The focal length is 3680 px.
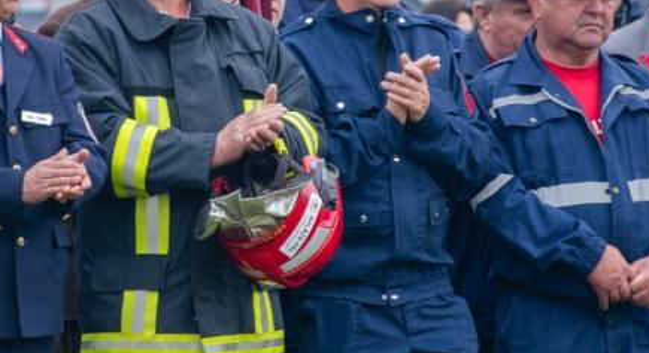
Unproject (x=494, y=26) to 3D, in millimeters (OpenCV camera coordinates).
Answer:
(715, -634, 15486)

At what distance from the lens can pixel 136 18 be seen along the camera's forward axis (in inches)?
474

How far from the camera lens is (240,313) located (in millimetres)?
11806

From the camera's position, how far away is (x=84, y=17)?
1212 cm

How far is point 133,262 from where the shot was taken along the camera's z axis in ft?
38.2

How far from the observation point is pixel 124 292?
11577mm

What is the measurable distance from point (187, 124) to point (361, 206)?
0.90 m

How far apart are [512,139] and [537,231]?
537mm

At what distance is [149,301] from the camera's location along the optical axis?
37.9 ft

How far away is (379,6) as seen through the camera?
1303 cm

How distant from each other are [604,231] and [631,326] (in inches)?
14.3

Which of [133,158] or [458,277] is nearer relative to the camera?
[133,158]

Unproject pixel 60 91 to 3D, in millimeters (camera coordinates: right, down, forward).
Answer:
(-835, -269, 11622)

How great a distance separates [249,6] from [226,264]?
2.39 meters

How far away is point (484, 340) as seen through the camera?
1413cm

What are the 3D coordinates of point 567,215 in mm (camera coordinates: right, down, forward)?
(850, 136, 12878)

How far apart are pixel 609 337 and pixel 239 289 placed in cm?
172

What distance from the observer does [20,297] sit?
437 inches

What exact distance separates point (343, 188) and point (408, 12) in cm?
110

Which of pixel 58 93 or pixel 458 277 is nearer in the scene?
pixel 58 93

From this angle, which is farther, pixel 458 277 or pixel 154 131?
pixel 458 277
